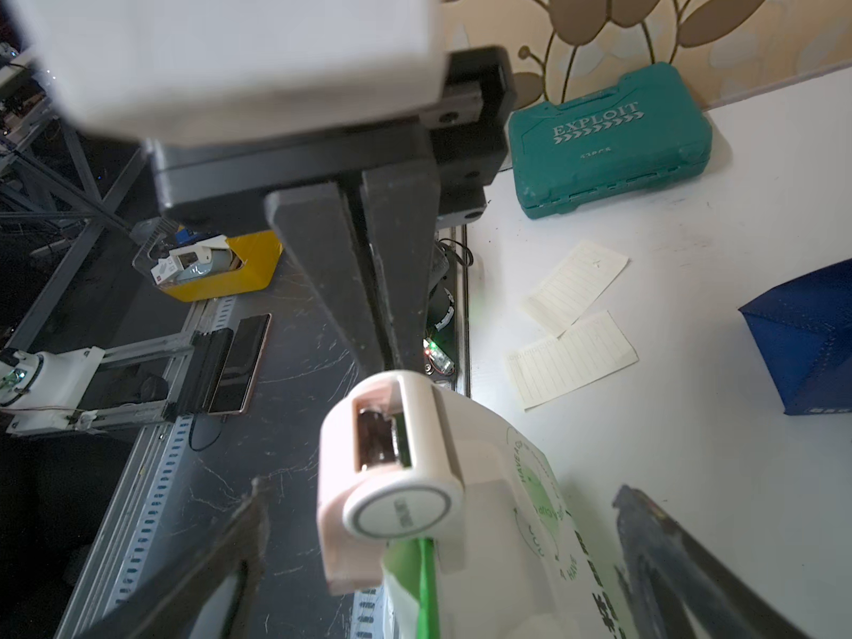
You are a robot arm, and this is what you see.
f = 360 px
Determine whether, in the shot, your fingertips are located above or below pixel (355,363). below
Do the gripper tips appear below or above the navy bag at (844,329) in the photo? below
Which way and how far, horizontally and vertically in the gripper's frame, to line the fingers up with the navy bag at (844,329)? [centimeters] 30.5 centimeters right / 4.3 centimeters down
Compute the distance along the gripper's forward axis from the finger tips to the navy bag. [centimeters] 17.5 centimeters
